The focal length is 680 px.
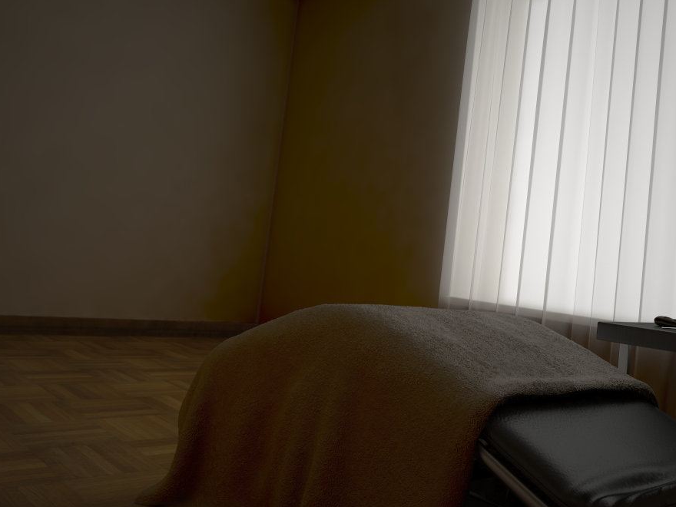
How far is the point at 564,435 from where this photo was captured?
1078mm

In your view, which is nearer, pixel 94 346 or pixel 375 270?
pixel 94 346

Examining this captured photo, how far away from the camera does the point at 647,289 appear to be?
2.66 m

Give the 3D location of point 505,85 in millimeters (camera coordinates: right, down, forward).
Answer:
(822, -824, 3264)

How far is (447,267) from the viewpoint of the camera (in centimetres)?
347

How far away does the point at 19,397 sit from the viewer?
2.41m

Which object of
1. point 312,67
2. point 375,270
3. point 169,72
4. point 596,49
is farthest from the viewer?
point 312,67

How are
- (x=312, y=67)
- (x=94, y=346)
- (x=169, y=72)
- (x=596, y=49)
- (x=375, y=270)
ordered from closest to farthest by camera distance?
(x=596, y=49), (x=94, y=346), (x=375, y=270), (x=169, y=72), (x=312, y=67)

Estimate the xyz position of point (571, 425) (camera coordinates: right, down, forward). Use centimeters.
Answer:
(38, 28, 113)

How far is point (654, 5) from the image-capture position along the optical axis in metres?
2.76

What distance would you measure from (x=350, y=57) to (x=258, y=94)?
0.75 metres

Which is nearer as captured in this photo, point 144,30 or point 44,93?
point 44,93

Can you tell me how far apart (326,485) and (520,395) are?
14.4 inches

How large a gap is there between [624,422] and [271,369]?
0.67 meters

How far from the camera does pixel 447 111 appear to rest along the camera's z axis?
366 cm

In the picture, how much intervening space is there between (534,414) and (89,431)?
4.85ft

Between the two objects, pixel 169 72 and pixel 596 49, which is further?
pixel 169 72

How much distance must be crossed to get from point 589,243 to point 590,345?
0.43 metres

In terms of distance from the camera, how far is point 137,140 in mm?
4133

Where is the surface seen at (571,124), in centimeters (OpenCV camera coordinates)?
(104, -57, 297)

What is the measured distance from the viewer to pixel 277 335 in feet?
4.58

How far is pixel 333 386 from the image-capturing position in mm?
1238

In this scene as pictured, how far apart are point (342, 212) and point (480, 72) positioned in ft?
4.22
